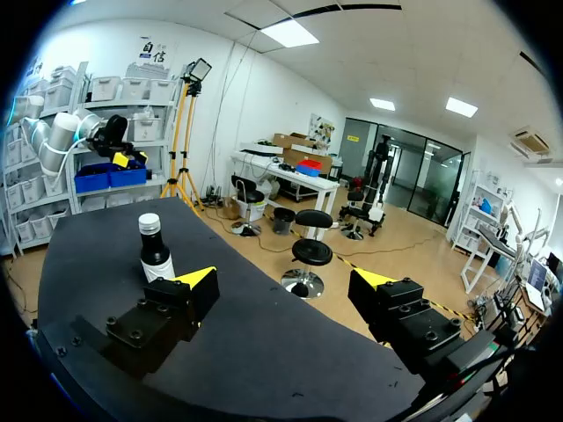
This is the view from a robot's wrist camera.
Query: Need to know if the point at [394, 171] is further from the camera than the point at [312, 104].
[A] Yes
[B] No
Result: A
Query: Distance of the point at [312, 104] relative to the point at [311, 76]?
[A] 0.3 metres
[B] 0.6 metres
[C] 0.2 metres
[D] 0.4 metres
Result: B
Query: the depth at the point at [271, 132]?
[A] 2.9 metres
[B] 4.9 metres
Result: A
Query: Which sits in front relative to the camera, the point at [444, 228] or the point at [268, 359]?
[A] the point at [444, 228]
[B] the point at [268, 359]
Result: B
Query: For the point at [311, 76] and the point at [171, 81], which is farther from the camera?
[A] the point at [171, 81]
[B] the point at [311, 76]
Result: B
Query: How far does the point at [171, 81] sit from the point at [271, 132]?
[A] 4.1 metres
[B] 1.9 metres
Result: B
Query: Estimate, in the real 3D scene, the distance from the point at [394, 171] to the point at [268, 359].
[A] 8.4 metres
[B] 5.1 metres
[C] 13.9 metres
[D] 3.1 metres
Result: B
